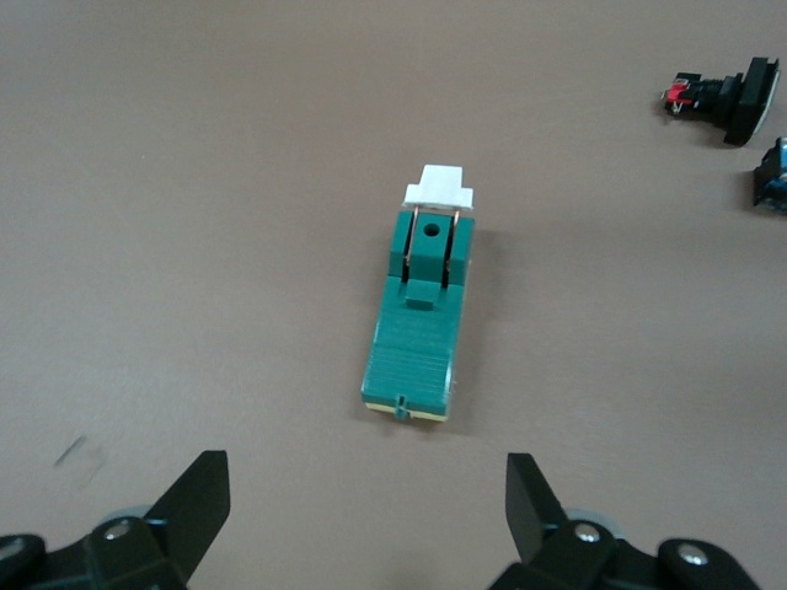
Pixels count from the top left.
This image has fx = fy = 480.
Where does the switch sit, left or right, with respect to the gripper?
Right.
What is the projected distance from the fingertips to the switch along the approach direction?
9.4 cm.
